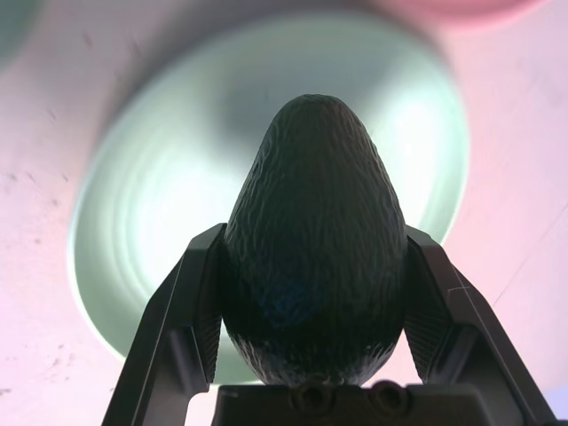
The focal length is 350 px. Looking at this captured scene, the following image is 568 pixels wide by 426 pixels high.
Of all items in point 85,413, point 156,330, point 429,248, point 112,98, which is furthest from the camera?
point 85,413

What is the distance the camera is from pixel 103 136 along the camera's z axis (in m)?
0.129

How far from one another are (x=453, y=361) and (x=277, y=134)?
73mm

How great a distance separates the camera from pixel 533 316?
0.343m

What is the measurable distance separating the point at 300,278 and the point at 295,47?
9.3 cm

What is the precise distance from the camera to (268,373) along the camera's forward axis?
0.312 ft

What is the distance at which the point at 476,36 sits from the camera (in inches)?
6.31

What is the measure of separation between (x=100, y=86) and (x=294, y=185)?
82 millimetres

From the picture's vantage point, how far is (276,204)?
90 mm

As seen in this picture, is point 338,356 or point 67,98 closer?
point 338,356

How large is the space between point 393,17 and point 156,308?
5.47 inches

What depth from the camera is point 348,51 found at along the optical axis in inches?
5.54

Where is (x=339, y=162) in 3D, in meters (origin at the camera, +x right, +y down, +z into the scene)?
(0.016, -0.013, 0.091)

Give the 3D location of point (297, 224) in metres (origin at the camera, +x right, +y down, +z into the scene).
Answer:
(0.005, 0.003, 0.087)

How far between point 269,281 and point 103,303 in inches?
4.47

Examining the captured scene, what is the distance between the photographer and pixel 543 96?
0.641 ft

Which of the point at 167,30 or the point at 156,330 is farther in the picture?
the point at 167,30

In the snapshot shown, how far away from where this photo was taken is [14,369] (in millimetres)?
172

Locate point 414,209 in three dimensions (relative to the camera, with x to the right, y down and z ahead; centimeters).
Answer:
(7.7, -0.2, 20.0)

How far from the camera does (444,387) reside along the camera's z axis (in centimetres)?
6.2

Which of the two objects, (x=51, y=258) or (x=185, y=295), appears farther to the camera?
(x=51, y=258)

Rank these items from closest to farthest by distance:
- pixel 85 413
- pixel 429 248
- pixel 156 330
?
pixel 156 330, pixel 429 248, pixel 85 413

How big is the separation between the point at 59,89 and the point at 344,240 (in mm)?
107
